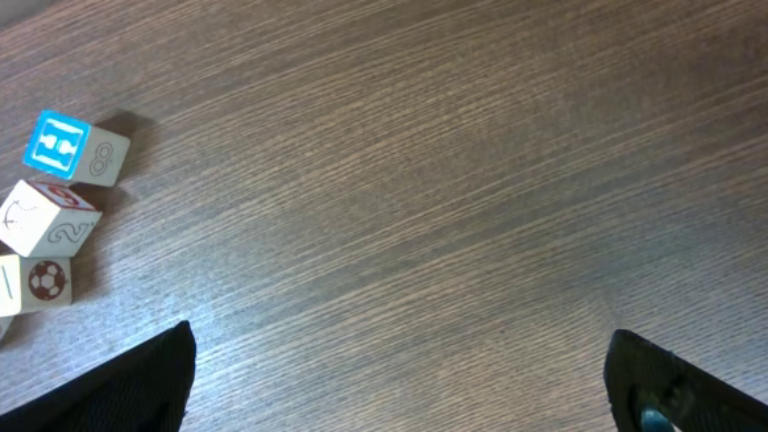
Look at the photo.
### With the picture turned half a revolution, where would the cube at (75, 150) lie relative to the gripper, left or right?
Right

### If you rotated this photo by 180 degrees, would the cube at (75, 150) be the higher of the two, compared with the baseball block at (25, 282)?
No

